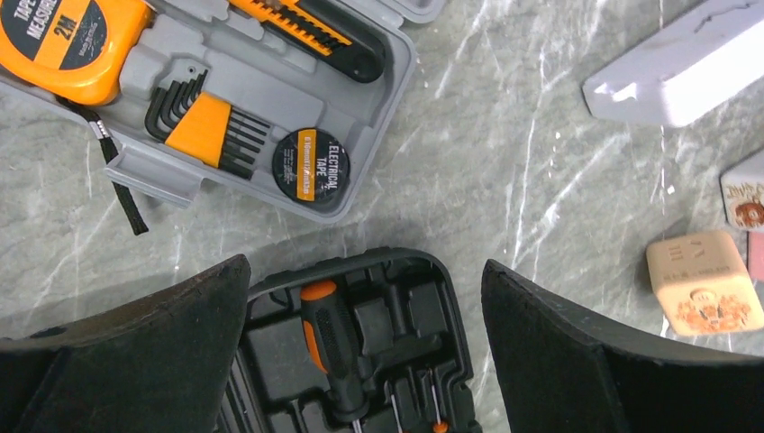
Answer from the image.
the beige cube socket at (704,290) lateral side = Right.
